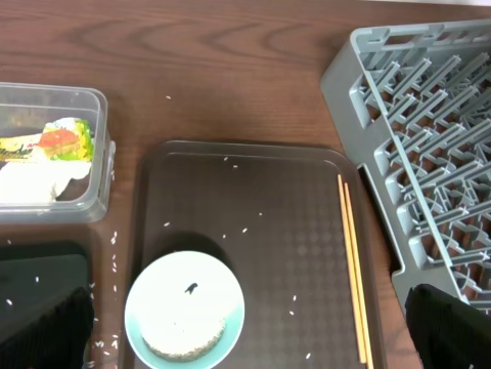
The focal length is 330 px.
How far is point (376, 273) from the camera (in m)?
0.437
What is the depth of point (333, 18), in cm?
59.0
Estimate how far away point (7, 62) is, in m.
0.452
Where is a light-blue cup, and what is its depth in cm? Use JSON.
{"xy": [185, 259], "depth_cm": 36.6}
